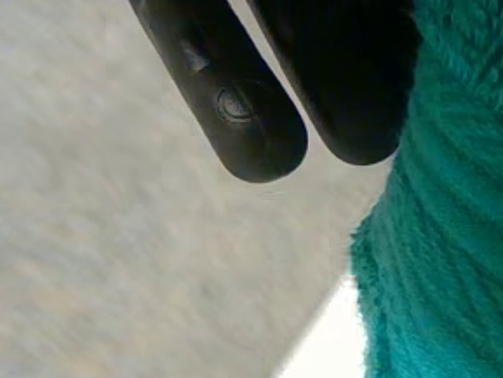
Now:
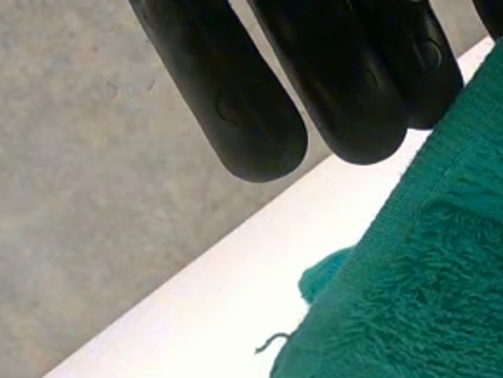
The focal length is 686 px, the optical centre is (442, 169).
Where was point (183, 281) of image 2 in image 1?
out of view
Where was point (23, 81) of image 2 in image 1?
out of view
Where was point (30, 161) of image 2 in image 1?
out of view
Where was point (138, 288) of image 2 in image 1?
out of view
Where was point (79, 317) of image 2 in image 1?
out of view
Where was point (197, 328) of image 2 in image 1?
out of view
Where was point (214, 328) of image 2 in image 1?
out of view
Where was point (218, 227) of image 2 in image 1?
out of view
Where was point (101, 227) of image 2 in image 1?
out of view
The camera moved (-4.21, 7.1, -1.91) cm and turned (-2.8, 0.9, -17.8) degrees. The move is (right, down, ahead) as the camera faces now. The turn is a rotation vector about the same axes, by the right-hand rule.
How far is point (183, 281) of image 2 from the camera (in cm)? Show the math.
In image 1: out of view, so can't triangulate
Depth ≈ 61.2 cm
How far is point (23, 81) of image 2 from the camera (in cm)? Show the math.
In image 1: out of view, so can't triangulate
Depth ≈ 56.1 cm
